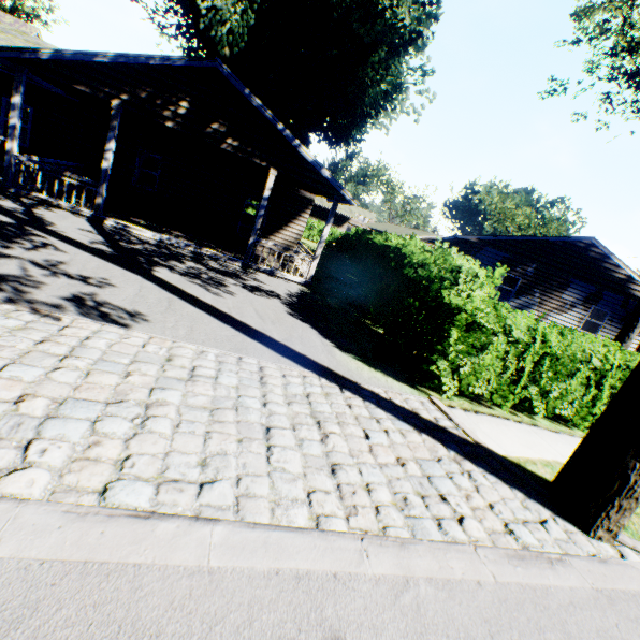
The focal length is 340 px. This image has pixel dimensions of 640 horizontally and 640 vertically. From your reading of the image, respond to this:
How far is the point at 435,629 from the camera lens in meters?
2.67

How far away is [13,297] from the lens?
5074 millimetres

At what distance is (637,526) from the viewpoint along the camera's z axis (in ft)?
16.6

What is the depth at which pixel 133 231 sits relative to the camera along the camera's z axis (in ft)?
37.6

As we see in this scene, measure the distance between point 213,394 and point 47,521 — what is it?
2149 mm

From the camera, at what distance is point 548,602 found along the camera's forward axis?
3.27m

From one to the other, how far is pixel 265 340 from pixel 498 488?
460 cm

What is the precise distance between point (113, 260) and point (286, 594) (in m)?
8.15

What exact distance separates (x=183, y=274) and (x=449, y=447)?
7570 millimetres

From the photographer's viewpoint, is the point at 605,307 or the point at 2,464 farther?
the point at 605,307

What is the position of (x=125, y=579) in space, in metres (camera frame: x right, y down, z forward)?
(-1.27, 1.69, 2.28)

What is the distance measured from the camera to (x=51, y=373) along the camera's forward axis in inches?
148

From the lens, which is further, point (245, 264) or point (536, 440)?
point (245, 264)

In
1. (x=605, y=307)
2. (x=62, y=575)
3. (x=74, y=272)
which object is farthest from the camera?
(x=605, y=307)

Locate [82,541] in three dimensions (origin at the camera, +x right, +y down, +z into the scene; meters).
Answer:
(-1.62, 1.51, 2.38)

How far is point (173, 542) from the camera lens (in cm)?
259

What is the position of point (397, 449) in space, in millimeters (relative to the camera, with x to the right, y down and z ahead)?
(1085, 1796, 4792)

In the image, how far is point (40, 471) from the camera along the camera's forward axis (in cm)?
272

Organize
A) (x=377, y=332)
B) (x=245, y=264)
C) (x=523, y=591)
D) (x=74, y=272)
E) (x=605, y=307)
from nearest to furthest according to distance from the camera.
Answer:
(x=523, y=591) < (x=74, y=272) < (x=377, y=332) < (x=245, y=264) < (x=605, y=307)

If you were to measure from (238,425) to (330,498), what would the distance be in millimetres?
1303

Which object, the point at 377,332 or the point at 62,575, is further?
the point at 377,332

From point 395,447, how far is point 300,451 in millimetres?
1545

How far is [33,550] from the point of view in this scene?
7.36 feet
